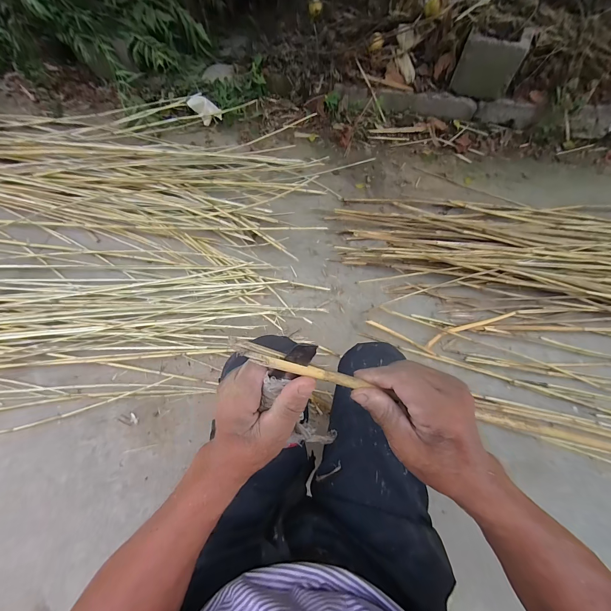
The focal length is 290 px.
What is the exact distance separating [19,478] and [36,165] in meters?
1.127

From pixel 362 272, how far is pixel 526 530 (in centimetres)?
85.4

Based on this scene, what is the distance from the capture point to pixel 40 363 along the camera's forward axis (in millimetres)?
885

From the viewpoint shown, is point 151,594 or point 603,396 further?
point 603,396

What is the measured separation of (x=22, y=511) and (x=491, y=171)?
194.7 centimetres

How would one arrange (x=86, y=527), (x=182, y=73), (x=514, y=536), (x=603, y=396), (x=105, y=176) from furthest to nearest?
1. (x=182, y=73)
2. (x=105, y=176)
3. (x=603, y=396)
4. (x=86, y=527)
5. (x=514, y=536)

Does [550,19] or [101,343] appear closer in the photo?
[101,343]

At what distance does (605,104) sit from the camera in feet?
3.850

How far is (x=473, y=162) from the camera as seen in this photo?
124.2 centimetres

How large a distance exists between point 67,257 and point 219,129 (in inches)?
32.21

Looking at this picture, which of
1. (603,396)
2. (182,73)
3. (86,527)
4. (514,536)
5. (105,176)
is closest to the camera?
(514,536)

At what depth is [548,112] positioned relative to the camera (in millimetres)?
1206

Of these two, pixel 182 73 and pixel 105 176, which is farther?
pixel 182 73

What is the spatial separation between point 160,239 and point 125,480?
30.39 inches

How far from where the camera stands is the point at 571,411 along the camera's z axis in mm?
849

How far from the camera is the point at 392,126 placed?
1317 millimetres

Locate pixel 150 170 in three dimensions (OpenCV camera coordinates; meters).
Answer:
(-0.618, -0.539, 1.141)

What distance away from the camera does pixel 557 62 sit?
118.6 centimetres

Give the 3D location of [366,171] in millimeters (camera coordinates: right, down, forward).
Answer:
(256, -566, 1213)

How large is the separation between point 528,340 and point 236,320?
925 mm

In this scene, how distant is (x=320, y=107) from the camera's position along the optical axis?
4.238 feet

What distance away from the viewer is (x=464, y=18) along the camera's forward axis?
1.142 meters

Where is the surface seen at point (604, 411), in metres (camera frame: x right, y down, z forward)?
(0.862, 0.306, 0.825)
